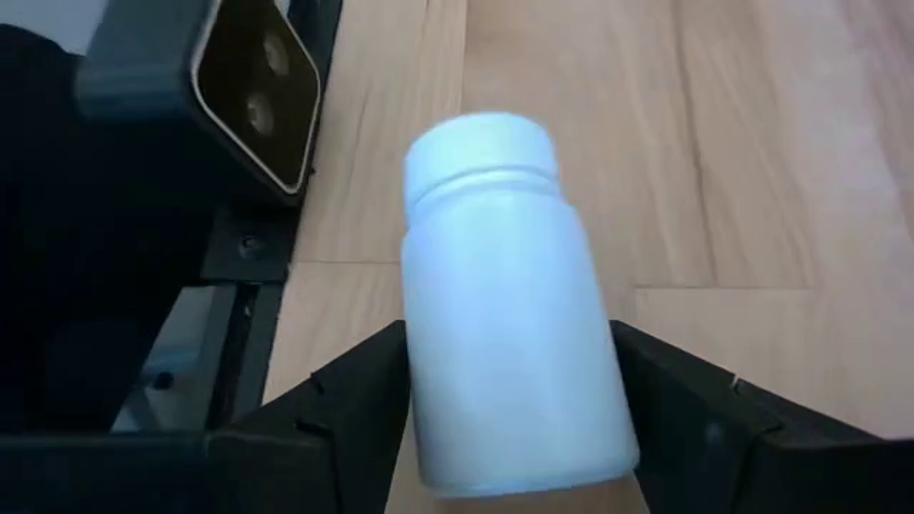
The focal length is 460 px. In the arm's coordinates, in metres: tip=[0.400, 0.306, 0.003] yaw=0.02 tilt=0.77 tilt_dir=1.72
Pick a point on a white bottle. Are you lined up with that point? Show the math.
White bottle: pixel (524, 429)
Where the gripper would land if lowered vertically: (503, 337)
Offset right in the image ≈ 0.004 m
Offset up in the image ≈ -0.021 m
Image right, in the arm's axes = (cos(yaw), sin(yaw)) = (cos(0.02), sin(0.02)) = (1.000, 0.020)
Image up, in the arm's axes = (-sin(yaw), cos(yaw)) = (-0.020, 1.000)
Move = offset right × image right + offset up × image up = 0.004 × (1.000, 0.020) + (-0.021) × (-0.020, 1.000) = (0.004, -0.021) m
New position = tip + move = (0.400, 0.306) + (0.004, -0.021) = (0.404, 0.285) m
Distance to move = √(0.004² + (-0.021)²) = 0.021 m
Lined up (within 0.02 m)? 0.021 ≥ 0.02, so no
